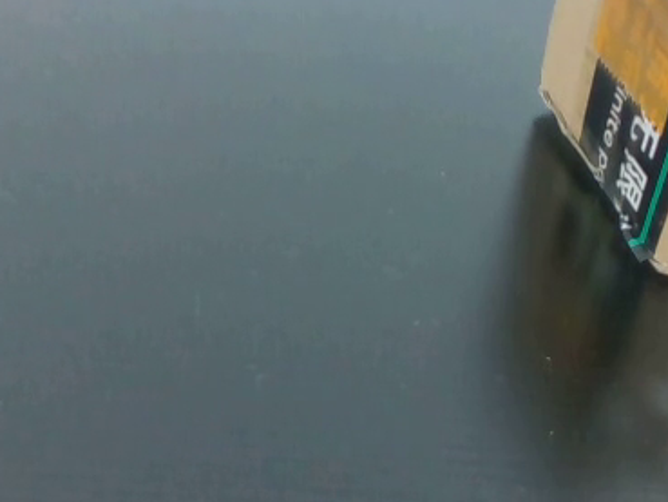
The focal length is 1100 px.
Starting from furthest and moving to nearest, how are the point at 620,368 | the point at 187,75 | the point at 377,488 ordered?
the point at 187,75 > the point at 620,368 > the point at 377,488

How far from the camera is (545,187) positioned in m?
0.377

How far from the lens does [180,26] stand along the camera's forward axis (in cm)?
44.2

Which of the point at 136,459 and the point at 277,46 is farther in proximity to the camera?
the point at 277,46

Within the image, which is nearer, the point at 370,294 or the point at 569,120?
the point at 370,294

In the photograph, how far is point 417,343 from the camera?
0.312 meters

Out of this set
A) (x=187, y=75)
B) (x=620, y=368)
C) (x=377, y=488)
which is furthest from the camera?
(x=187, y=75)

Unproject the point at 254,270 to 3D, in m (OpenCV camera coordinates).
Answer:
(-0.024, 0.006, 0.331)

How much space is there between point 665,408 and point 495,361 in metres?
0.049

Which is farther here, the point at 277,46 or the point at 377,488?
the point at 277,46

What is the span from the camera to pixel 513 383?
0.992ft

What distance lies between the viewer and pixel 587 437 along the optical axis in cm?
28.8

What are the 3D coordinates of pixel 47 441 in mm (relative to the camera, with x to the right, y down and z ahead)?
(-70, 47, 276)

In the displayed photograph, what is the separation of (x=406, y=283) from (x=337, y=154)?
0.069 meters

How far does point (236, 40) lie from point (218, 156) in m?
0.080

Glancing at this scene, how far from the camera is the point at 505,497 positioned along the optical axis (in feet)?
0.891

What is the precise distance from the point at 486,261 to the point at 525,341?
0.120 feet

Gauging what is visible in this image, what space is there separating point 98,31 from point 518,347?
0.217 metres

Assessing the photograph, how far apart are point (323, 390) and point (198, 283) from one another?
0.055 meters

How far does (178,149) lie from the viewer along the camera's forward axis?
377 mm

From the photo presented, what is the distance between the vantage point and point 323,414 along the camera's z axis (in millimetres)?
289

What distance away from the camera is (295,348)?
30.6cm

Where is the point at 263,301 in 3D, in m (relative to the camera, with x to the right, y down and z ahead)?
(-0.020, 0.015, 0.320)
